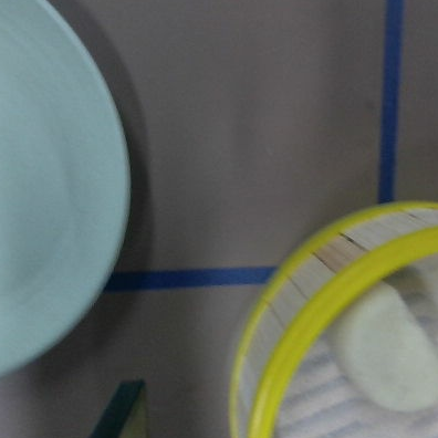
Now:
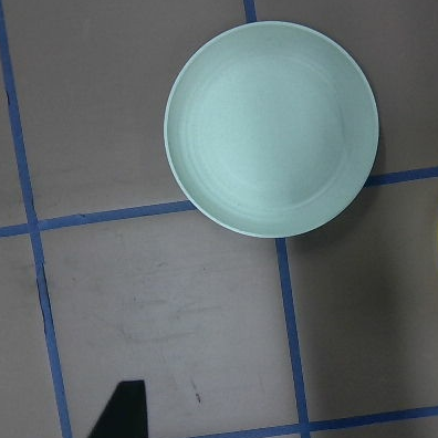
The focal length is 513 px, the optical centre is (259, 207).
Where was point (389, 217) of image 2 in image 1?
[149, 347]
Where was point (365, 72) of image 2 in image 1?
[128, 74]
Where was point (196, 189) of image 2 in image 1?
out of view
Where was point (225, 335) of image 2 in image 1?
out of view
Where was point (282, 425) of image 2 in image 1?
out of view
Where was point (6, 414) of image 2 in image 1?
out of view
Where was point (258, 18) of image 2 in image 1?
out of view
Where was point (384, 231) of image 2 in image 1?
[136, 371]
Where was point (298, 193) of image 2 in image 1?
out of view
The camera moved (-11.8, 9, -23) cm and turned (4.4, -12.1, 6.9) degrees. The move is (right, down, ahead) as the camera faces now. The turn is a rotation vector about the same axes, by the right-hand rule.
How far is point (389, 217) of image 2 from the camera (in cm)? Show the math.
Same point in image 1: (149, 347)
Lens distortion: small
Without the rotation = (149, 347) rotated by (-4.4, 12.1, -6.9) degrees = (277, 393)
Disparity in y = 393 - 217 = 176 px
Pixels from centre = 393 - 207 = 186 px
Depth = (focal length * move down - pixels from centre * move ahead) / disparity = (513 * 9 - 186 * (-23)) / 176 = (4617 - (-4278)) / 176 = 8895 / 176 = 50.5 cm
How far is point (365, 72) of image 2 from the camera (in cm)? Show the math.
Same point in image 1: (128, 74)
Lens distortion: small
Without the rotation = (128, 74) rotated by (-4.4, 12.1, -6.9) degrees = (228, 128)
Disparity in x = 228 - 365 = -137 px
Pixels from centre = 228 - 259 = -31 px
Depth = (focal length * move right - pixels from centre * move ahead) / disparity = (513 * (-11.8) - (-31) * (-23)) / (-137) = (-6053.4 - 713) / (-137) = -6766.4 / (-137) = 49.4 cm
